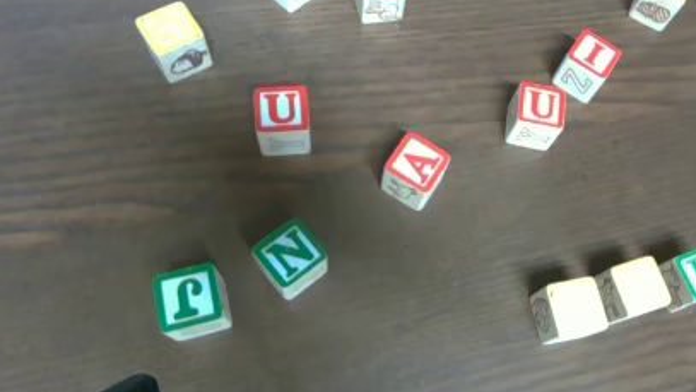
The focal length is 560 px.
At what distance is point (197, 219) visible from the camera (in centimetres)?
33.2

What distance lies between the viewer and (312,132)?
355mm

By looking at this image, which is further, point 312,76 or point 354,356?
point 312,76

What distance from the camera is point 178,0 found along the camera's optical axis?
39.0 cm

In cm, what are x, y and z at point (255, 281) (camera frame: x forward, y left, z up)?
(31.9, 5.0, -4.8)

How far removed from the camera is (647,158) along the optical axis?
14.10 inches

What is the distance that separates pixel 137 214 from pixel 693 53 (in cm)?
40.5

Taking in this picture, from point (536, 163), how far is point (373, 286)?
135 mm

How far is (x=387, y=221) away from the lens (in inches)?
13.17

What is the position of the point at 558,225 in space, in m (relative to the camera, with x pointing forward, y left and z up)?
(0.337, -0.133, -0.018)

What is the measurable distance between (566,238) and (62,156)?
304 mm

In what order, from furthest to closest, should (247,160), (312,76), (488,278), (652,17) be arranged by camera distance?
(652,17), (312,76), (247,160), (488,278)

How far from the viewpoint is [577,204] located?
343 millimetres

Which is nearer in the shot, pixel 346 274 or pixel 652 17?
pixel 346 274

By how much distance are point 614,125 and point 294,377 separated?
267mm

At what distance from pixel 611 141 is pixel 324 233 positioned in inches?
8.08

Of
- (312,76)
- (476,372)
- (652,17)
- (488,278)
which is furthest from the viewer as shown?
(652,17)

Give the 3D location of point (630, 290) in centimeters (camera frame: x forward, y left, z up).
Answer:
(28.9, -15.7, -5.2)

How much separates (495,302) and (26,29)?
0.333 metres

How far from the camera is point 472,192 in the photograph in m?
0.343

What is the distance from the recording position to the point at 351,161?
0.349 m

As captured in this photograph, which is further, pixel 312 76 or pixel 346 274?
pixel 312 76

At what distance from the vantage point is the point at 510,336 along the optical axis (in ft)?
1.016
